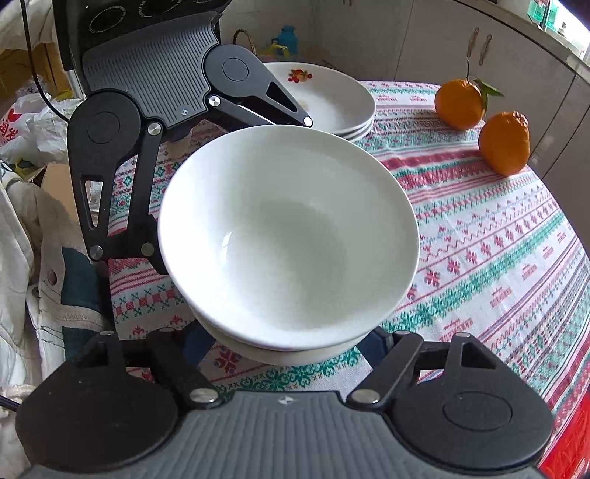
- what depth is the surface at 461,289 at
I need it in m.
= 0.198
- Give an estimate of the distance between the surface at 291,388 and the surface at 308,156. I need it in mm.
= 137
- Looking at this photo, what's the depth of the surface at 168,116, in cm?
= 12.2
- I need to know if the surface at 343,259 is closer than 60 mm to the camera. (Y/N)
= N.
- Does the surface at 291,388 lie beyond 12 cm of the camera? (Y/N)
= Y.
